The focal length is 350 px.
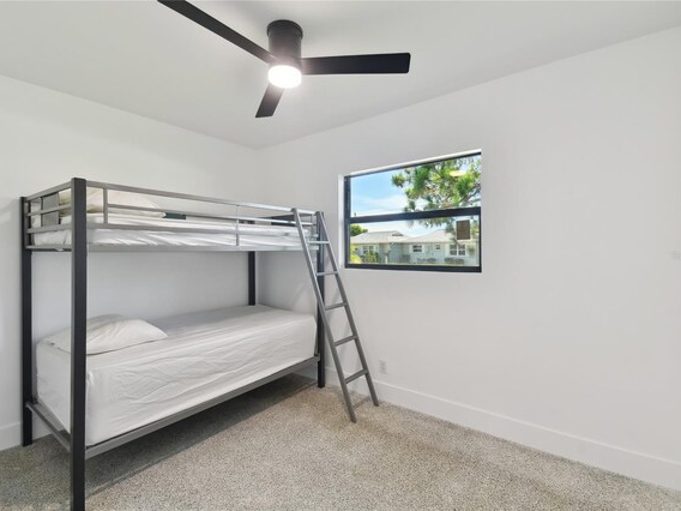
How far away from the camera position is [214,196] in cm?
348

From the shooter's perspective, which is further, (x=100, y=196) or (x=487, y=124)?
(x=487, y=124)

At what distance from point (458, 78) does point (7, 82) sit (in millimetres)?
2964

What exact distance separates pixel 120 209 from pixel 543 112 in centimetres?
264

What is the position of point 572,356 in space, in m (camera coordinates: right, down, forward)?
(1.41, 0.62, 2.15)

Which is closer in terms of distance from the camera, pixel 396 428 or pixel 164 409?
pixel 164 409

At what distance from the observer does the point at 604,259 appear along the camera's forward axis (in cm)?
204

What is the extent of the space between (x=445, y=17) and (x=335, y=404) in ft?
8.85

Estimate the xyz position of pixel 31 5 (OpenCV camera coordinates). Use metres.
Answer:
(-1.44, -1.17, 1.58)

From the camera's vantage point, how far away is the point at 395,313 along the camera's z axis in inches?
114

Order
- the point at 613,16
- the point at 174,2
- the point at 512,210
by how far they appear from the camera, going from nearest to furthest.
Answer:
the point at 174,2 < the point at 613,16 < the point at 512,210

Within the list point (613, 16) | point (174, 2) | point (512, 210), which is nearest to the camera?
point (174, 2)

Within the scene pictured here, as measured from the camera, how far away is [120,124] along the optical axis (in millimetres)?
2737

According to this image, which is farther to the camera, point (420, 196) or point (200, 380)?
point (420, 196)

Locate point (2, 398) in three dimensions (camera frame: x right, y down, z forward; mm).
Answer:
(-2192, 930, 2189)

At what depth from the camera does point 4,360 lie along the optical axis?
7.20 feet

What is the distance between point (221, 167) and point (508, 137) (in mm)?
2634

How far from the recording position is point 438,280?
2.67 m

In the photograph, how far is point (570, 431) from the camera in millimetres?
2161

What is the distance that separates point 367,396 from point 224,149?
2774 millimetres

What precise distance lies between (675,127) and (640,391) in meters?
1.43

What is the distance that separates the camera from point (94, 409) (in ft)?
5.63

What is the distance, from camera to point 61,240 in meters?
1.87
